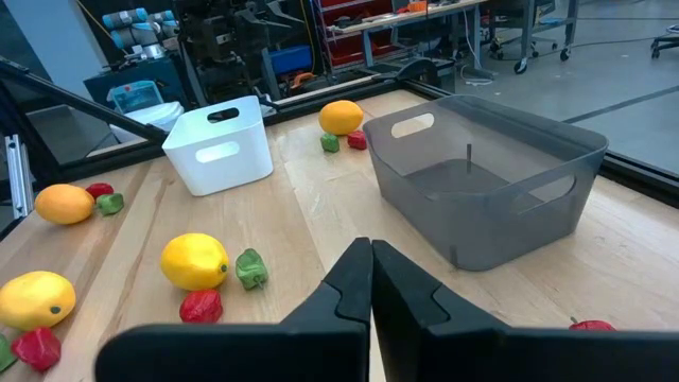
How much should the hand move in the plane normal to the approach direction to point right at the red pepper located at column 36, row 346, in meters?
0.255 m left and 0.155 m down.
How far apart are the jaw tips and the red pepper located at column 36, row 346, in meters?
0.321 m.
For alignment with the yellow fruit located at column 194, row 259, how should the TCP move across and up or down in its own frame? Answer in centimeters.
13.9 cm left and 10.4 cm down.
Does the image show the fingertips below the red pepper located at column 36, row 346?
No.
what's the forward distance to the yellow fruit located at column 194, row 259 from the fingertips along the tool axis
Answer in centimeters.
16.4 cm.
